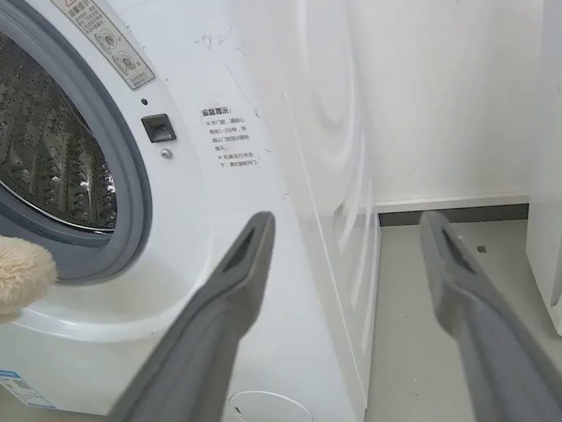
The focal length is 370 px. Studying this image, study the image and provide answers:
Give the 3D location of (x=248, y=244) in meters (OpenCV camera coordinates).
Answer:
(-0.008, 0.009, 0.099)

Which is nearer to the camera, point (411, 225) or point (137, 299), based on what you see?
point (137, 299)

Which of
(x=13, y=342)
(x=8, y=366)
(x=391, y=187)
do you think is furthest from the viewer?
(x=391, y=187)

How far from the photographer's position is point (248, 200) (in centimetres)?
30.3

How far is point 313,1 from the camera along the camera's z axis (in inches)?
16.06

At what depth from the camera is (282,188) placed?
29.0 centimetres

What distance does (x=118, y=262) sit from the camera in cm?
43.0

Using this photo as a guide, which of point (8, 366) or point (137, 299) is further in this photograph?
point (8, 366)

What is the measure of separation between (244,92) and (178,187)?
0.128 metres

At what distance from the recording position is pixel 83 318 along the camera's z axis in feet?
1.690

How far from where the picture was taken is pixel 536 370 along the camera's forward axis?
6.0 centimetres

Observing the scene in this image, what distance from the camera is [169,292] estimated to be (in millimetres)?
437

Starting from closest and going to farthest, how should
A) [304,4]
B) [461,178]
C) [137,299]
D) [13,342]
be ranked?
[304,4] < [137,299] < [13,342] < [461,178]

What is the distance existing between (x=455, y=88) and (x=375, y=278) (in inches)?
16.26

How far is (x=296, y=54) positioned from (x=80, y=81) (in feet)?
0.579

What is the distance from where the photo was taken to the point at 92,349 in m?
0.516

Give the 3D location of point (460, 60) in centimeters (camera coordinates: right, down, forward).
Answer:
(33.7, -28.6, 64.0)

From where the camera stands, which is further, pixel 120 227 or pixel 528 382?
pixel 120 227

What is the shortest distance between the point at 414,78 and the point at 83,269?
0.631 meters

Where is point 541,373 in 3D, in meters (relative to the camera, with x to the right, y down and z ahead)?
(0.046, 0.029, 0.059)

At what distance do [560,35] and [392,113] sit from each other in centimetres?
37.5

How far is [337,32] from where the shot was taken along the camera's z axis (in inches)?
21.39

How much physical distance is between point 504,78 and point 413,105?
17.6 cm
